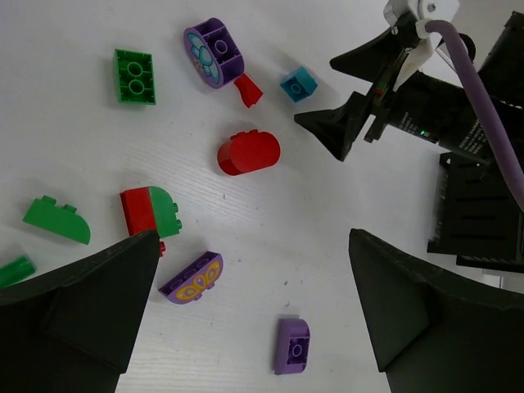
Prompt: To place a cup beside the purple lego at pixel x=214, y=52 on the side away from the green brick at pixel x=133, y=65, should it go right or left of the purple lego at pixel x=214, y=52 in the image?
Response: Right.

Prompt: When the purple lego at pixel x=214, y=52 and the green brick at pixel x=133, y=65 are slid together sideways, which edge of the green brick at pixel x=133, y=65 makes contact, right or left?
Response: Right.

